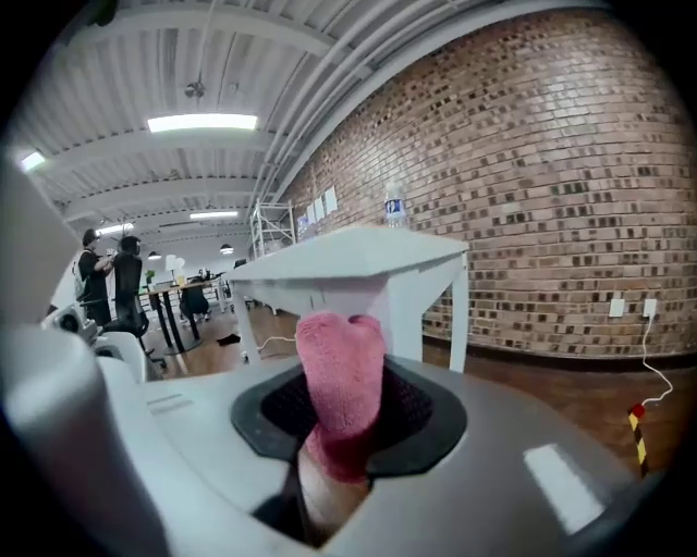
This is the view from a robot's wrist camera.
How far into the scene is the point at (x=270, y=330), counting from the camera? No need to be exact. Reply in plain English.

Approximately 193 cm.

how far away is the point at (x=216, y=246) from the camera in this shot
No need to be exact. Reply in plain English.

Estimated at 390 cm.

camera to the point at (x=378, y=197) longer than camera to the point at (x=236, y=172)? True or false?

False

